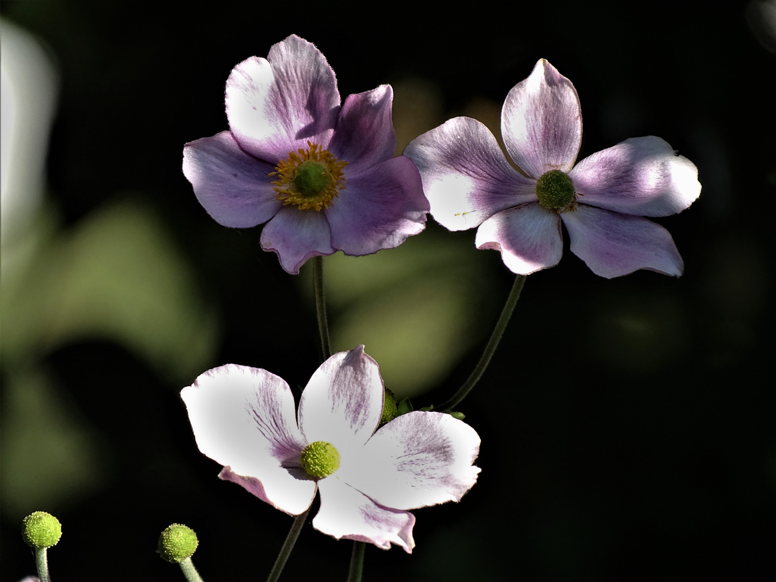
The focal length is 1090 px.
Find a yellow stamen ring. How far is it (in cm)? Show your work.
Position in the image: (309, 178)
Endpoints: (275, 186), (347, 165)
Size in pixels = √((347 - 275)² + (186 - 165)²) = 75 px
Physical size ≈ 1.5 cm
Depth = focal length · physical size / size in pixels = 1090 · 1.5 / 75 = 21.8 cm
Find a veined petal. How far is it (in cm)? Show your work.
Position in the image: (250, 432)
Endpoints: (209, 370), (305, 508)
Size in pixels = √((305 - 209)² + (508 - 370)²) = 168 px
Physical size ≈ 3.1 cm
Depth = focal length · physical size / size in pixels = 1090 · 3.1 / 168 = 20.1 cm
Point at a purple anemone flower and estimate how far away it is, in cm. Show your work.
Position in the image: (555, 185)
Endpoints: (407, 147), (688, 206)
Size in pixels = √((688 - 407)² + (206 - 147)²) = 287 px
Physical size ≈ 5.8 cm
Depth = focal length · physical size / size in pixels = 1090 · 5.8 / 287 = 22.0 cm
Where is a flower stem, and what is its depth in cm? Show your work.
Position in the image: (487, 347)
Endpoints: (449, 411), (525, 275)
Size in pixels = √((525 - 449)² + (411 - 275)²) = 156 px
Physical size ≈ 3.2 cm
Depth = focal length · physical size / size in pixels = 1090 · 3.2 / 156 = 22.4 cm
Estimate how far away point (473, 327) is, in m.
0.292
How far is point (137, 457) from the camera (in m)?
0.285
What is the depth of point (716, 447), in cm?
28.0
